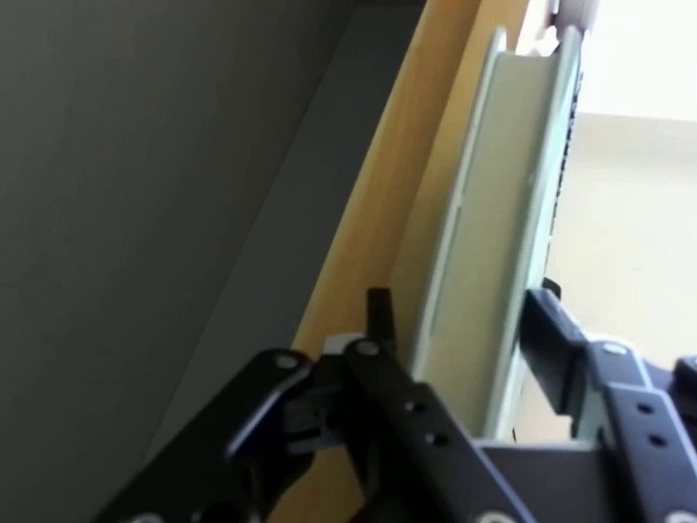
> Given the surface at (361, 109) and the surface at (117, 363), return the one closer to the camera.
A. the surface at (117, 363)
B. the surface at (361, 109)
A. the surface at (117, 363)
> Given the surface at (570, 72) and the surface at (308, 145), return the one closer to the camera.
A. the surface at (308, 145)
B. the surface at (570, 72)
B. the surface at (570, 72)
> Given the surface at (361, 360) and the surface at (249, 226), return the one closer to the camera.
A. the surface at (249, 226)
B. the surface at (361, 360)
B. the surface at (361, 360)
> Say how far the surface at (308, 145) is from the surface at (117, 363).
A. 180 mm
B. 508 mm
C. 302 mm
C. 302 mm
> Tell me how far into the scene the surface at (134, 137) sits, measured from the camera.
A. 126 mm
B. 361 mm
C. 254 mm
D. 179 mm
B. 361 mm
